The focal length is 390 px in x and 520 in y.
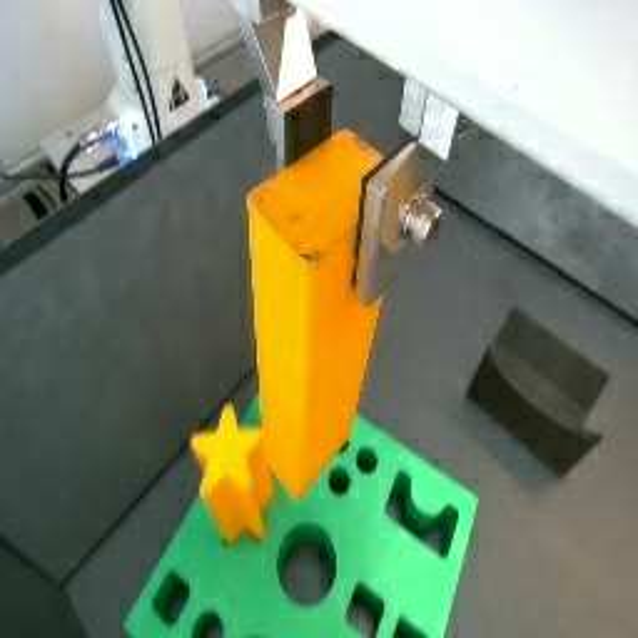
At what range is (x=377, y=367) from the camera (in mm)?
492

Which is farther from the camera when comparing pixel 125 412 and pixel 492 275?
pixel 492 275

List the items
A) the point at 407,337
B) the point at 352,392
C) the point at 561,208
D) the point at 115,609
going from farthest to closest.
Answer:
1. the point at 561,208
2. the point at 407,337
3. the point at 115,609
4. the point at 352,392

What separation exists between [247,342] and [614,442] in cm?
43.6

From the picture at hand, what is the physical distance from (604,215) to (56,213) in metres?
0.668

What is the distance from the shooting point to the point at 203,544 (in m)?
0.348

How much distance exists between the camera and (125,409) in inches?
15.84

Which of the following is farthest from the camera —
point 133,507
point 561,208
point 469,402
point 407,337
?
point 561,208

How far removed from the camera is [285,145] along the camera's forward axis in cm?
13.5

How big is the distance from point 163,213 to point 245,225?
3.82 inches

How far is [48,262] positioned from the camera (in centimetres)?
36.3

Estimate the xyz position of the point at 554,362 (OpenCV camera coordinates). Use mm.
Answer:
(295, 37, 470)

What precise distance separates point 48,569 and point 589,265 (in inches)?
27.58

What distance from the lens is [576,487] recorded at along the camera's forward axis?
16.51 inches

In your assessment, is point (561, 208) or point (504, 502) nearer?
point (504, 502)

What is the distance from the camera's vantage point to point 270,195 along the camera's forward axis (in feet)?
0.447

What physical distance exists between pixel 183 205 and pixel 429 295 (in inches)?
13.23

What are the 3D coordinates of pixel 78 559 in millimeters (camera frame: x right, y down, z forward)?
(-230, 176, 382)

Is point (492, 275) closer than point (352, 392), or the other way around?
point (352, 392)

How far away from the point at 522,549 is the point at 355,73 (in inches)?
19.80

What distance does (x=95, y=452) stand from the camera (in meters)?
0.387

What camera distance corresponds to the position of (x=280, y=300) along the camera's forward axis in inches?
5.77

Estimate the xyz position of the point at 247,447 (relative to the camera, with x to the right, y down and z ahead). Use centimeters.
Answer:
(-4.6, 6.9, 28.4)
